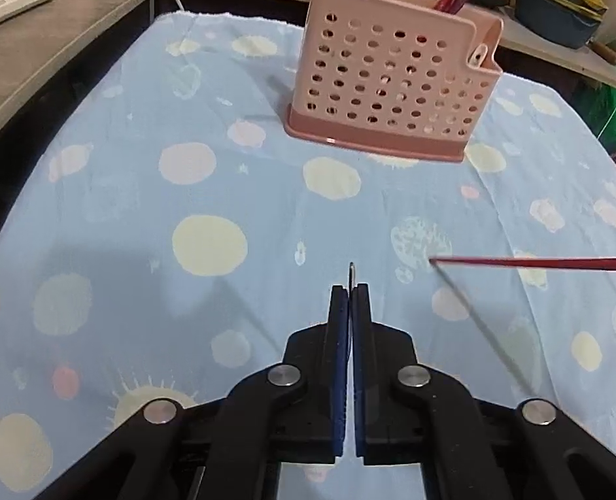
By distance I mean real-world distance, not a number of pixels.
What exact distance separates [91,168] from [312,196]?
0.190 m

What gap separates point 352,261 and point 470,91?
193mm

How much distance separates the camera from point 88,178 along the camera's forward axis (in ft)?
0.961

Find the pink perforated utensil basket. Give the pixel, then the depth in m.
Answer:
[391, 81], 0.315 m

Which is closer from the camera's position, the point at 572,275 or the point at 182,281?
the point at 182,281

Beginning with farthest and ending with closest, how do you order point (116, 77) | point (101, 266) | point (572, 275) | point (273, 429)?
point (116, 77) → point (572, 275) → point (101, 266) → point (273, 429)

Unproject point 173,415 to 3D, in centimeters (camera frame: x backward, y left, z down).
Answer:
(-7.2, 2.7, 3.3)

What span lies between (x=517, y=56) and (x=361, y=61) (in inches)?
26.48

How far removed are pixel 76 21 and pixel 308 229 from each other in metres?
0.414

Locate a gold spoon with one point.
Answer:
[350,272]

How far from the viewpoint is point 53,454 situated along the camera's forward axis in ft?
0.567

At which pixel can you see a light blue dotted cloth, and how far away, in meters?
(218, 238), 0.282 meters

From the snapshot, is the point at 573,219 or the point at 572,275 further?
the point at 573,219

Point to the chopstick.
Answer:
(558, 263)

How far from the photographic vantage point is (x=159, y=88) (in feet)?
1.240

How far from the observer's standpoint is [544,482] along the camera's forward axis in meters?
0.050

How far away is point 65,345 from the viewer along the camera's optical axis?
213mm

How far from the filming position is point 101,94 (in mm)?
362

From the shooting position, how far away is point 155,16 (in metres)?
0.555

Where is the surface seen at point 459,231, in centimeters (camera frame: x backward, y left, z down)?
(-32.0, -12.6, -1.3)

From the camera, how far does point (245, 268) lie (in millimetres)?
271
